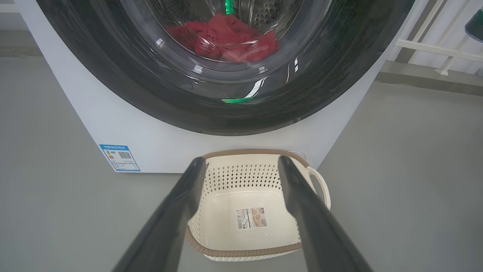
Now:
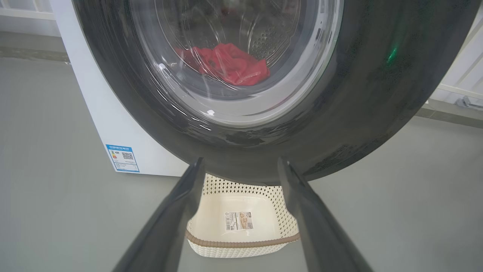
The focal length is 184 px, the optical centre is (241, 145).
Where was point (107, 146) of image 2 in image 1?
[101, 145]
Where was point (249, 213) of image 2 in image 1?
[261, 208]
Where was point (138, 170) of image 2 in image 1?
[138, 169]
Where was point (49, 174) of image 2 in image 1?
[46, 179]
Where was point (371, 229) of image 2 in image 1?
[395, 218]
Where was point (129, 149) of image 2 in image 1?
[126, 147]
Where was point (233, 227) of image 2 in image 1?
[245, 225]
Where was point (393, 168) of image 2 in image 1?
[415, 149]
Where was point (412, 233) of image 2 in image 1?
[440, 220]
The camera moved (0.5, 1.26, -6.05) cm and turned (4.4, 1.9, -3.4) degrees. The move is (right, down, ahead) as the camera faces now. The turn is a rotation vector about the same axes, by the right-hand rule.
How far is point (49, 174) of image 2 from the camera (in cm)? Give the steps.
In image 1: (46, 179)
Lens distortion: too large to triangulate
Depth ~ 54.7 cm
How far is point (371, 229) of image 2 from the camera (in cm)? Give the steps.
In image 1: (395, 218)
Lens distortion: too large to triangulate
Depth ~ 58.8 cm
